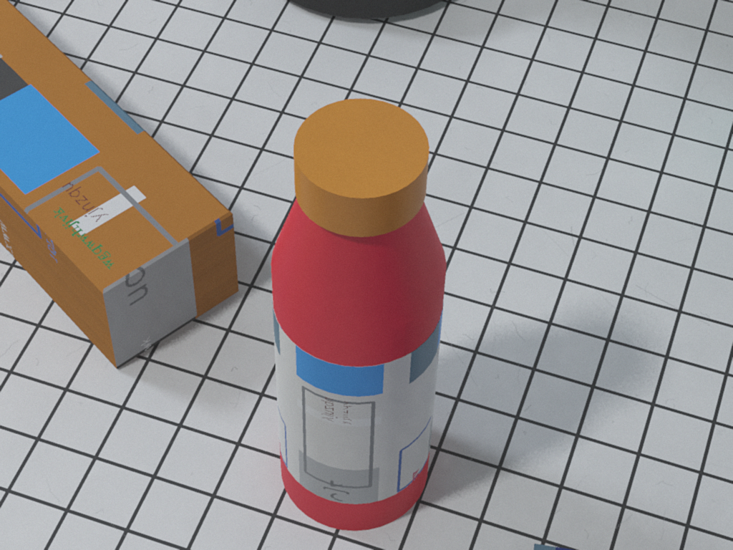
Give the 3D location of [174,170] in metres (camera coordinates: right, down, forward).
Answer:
(-0.057, -0.031, 0.469)

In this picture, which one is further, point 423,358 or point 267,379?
point 267,379

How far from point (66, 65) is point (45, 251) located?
0.067m

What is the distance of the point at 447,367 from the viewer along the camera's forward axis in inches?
18.65

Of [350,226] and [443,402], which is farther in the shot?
[443,402]

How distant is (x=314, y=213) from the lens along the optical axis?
0.348m

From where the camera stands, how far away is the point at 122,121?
481 mm

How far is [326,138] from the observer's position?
0.348 m

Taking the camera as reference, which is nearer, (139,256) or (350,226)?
(350,226)

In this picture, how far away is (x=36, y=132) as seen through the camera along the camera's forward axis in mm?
478

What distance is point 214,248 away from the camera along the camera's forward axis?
0.465 m

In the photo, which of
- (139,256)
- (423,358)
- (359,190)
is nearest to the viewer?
(359,190)

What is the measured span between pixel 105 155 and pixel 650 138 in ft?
0.609

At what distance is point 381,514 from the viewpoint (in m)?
0.434

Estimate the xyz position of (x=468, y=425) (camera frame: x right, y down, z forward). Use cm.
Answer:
(3.0, 4.4, 46.1)

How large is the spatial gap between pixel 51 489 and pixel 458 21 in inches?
9.08

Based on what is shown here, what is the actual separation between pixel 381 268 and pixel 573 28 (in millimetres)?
239

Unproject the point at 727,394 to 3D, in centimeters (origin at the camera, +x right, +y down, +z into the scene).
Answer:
(10.8, 3.6, 46.9)

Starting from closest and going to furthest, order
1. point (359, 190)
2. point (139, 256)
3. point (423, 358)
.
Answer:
point (359, 190) < point (423, 358) < point (139, 256)

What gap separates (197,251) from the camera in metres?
0.460

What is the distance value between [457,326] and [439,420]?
35 millimetres

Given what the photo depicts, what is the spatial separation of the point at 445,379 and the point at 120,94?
6.30 inches

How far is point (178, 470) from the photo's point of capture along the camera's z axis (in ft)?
1.475
